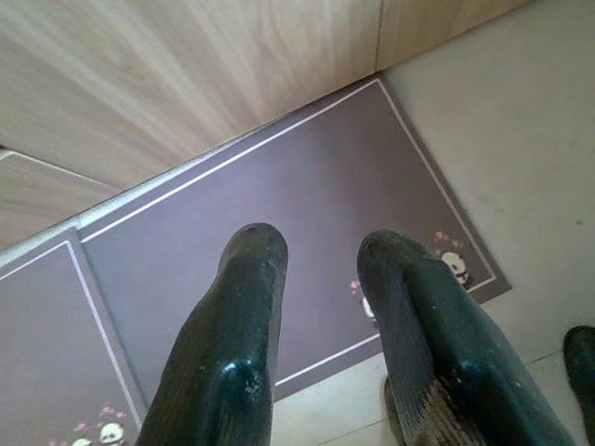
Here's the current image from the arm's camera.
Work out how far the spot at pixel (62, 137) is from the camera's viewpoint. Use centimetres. roughly 50.6 centimetres
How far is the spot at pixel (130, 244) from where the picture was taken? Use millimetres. roughly 734 millimetres
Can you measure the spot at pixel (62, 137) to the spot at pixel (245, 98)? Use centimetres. roughly 26.3 centimetres
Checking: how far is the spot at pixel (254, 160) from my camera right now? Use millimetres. roughly 717 millimetres
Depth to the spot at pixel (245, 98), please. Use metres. roughly 0.595 metres
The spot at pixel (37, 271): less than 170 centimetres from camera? yes
